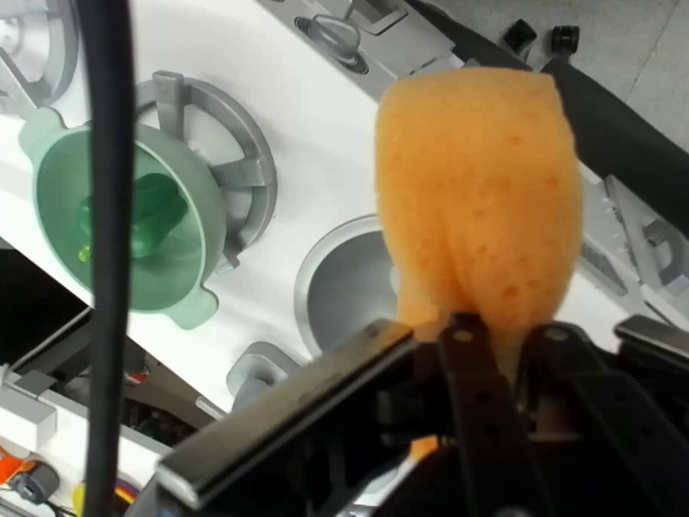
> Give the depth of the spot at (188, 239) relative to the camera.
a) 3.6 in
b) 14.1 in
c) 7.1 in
b) 14.1 in
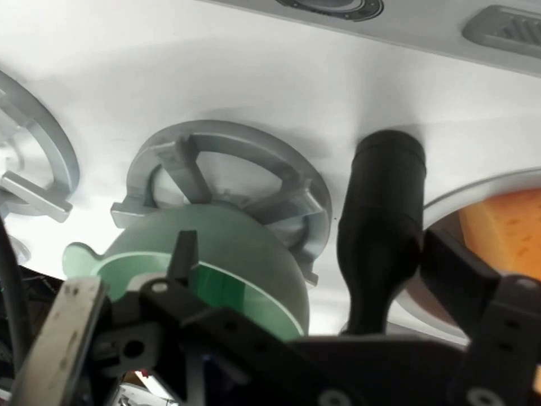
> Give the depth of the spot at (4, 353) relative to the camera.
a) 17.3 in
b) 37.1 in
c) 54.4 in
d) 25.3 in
c) 54.4 in
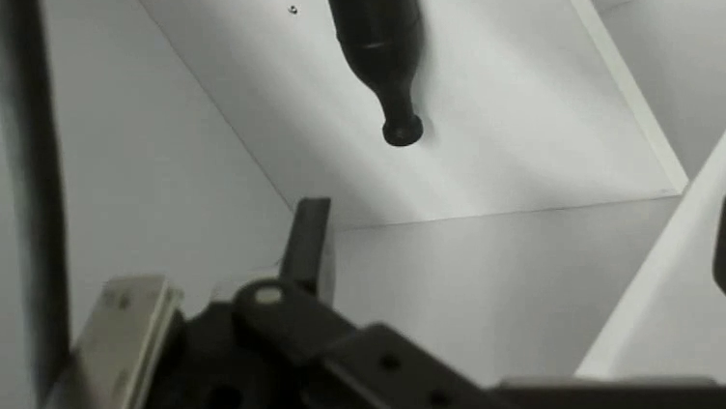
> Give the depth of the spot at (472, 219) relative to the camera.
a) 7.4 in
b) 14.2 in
b) 14.2 in
